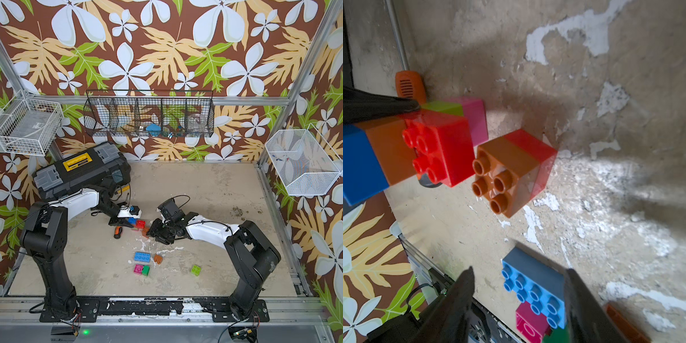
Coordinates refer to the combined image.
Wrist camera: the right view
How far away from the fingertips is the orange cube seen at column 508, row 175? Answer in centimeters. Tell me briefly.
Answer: approx 4.9 cm
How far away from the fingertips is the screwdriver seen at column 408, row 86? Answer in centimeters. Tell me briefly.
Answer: approx 18.0 cm
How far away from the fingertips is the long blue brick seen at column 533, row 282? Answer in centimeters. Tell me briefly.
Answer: approx 7.3 cm
